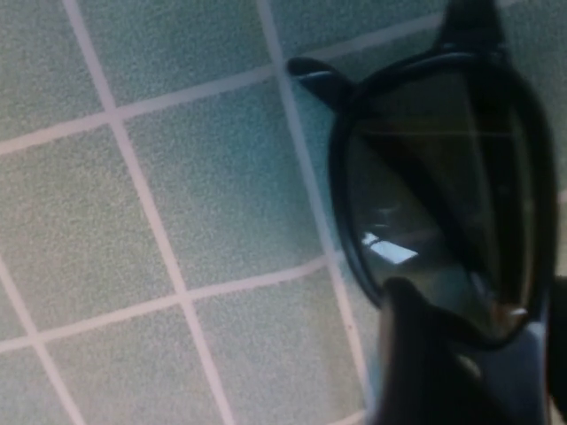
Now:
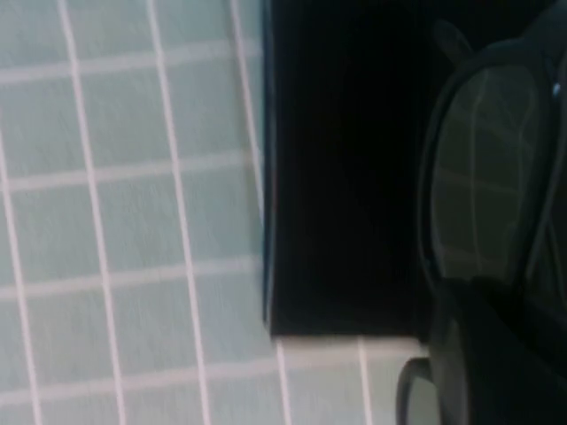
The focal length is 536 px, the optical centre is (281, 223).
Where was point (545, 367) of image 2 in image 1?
on the gripper
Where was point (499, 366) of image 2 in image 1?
on the gripper
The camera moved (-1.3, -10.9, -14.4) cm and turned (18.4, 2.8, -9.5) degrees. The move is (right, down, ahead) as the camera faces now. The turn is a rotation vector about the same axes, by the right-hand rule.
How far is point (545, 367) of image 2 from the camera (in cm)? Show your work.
In image 1: it moves with the camera, so can't triangulate
Depth by eye ≈ 8.2 cm
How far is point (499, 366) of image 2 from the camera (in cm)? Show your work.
In image 1: it moves with the camera, so can't triangulate
Depth by eye ≈ 8.1 cm
